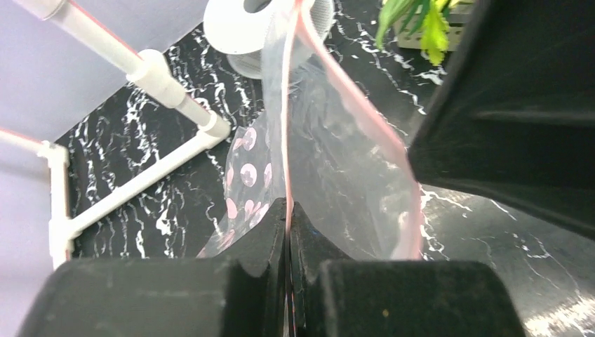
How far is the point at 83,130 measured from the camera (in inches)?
25.65

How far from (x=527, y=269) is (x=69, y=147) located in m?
0.811

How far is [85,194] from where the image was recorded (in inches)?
22.94

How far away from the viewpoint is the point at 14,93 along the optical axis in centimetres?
56.5

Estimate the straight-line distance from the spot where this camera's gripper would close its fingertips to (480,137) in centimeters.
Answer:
9.4

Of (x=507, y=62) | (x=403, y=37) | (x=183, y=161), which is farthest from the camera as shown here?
(x=183, y=161)

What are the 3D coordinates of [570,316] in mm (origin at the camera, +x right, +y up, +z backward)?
(243, -127, -262)

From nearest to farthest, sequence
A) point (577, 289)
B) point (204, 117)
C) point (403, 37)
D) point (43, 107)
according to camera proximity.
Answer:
point (577, 289) < point (403, 37) < point (204, 117) < point (43, 107)

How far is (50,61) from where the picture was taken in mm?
547

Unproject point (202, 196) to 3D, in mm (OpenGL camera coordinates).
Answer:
(-137, -38, -465)

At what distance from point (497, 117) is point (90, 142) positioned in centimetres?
73.1

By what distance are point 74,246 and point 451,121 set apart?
659 millimetres

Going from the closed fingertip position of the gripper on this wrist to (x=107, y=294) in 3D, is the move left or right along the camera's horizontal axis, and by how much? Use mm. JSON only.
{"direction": "left", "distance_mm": 17}

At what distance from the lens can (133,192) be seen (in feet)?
1.653

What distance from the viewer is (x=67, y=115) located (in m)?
0.646

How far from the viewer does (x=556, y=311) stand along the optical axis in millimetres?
266

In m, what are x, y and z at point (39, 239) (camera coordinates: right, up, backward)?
(-0.502, -0.134, -0.595)

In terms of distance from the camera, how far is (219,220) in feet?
1.443

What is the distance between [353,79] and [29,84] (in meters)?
0.598

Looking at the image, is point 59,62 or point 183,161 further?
point 59,62

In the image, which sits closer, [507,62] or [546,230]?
[507,62]

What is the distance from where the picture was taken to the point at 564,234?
280 mm

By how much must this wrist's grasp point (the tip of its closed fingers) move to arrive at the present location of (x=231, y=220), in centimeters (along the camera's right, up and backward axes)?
(-8.2, -5.0, -27.7)

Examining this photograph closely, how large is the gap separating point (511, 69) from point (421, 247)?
0.299 metres

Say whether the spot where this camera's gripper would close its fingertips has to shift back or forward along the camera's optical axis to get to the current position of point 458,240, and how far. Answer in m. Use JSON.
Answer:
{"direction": "forward", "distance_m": 0.163}

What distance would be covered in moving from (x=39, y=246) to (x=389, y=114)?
0.687 metres

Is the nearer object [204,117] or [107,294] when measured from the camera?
[107,294]
